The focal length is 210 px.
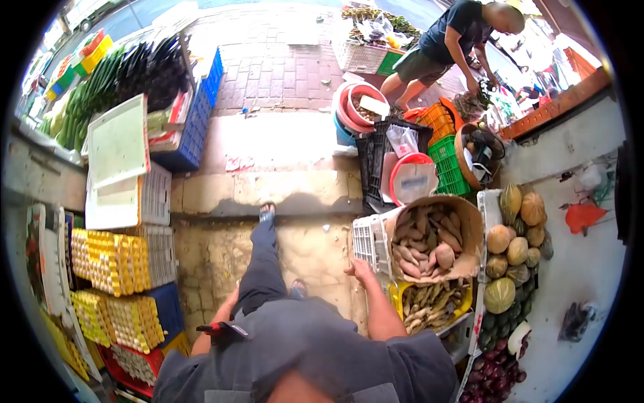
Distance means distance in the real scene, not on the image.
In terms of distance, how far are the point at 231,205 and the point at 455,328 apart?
177.9cm

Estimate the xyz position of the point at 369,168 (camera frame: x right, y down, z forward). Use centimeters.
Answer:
(33.2, -16.3, 127.4)

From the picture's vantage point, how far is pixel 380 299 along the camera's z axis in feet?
1.687

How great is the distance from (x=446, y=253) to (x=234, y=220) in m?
1.270

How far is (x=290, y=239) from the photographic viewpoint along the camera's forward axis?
136.0cm

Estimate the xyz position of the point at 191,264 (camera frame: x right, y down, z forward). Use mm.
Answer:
(-901, 502, 1206)

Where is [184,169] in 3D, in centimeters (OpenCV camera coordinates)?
(-94.6, -17.5, 123.9)

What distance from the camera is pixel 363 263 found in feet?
2.217

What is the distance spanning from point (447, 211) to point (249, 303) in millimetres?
1105

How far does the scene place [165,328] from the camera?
831mm

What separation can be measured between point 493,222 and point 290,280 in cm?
127.0

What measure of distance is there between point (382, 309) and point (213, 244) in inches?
46.37

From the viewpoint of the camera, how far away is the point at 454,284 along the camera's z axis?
38.38 inches

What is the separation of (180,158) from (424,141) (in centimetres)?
166.5

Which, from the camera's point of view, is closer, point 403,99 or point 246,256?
point 246,256

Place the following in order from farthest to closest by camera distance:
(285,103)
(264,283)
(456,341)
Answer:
(285,103) → (456,341) → (264,283)

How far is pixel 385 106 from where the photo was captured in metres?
1.257

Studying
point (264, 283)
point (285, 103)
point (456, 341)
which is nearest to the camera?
point (264, 283)

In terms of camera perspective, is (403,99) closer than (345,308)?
No

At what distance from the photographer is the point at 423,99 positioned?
198.1cm

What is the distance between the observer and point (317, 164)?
4.691ft

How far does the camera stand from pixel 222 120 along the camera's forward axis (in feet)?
4.684

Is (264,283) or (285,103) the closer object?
(264,283)
